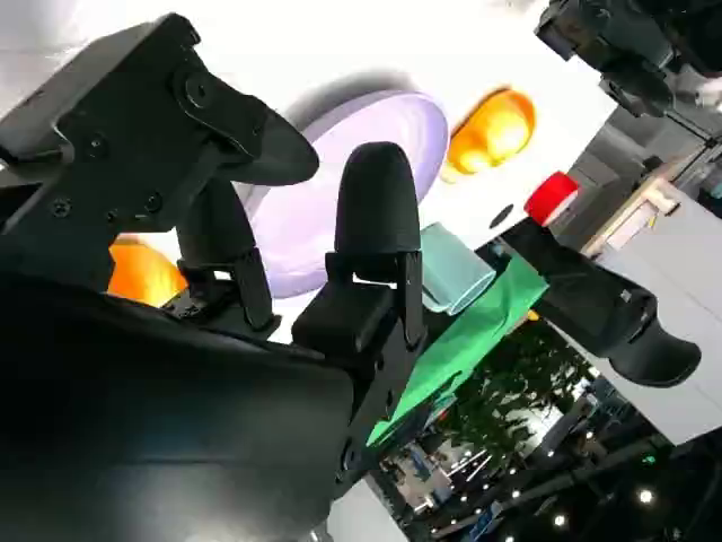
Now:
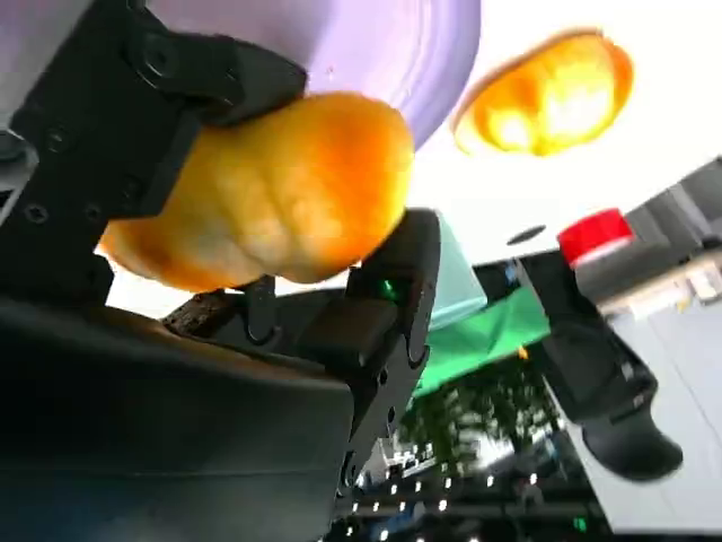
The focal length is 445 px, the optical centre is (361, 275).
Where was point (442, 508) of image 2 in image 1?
[516, 496]
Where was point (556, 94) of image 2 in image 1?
[494, 133]
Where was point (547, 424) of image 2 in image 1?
[582, 378]
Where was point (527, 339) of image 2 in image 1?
[532, 300]
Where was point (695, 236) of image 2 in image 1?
[637, 161]
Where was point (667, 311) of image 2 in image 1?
[640, 234]
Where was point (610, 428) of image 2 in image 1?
[631, 348]
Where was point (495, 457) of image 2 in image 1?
[547, 427]
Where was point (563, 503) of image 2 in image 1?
[626, 446]
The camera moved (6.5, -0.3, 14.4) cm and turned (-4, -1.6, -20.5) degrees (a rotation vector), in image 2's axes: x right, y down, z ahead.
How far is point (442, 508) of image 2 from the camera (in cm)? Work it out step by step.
In image 1: (516, 496)
Lens distortion: small
Without the rotation = (516, 496) rotated by (4, 1.6, 20.5) degrees = (444, 501)
Shift in y = 501 - 508 = -7 px, too small to triangulate
Estimated depth ≈ 433.3 cm
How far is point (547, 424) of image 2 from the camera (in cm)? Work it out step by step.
In image 1: (582, 378)
Lens distortion: small
Without the rotation = (582, 378) rotated by (4, 1.6, 20.5) degrees = (548, 420)
Shift in y = 420 - 424 = -4 px, too small to triangulate
Estimated depth ≈ 421.0 cm
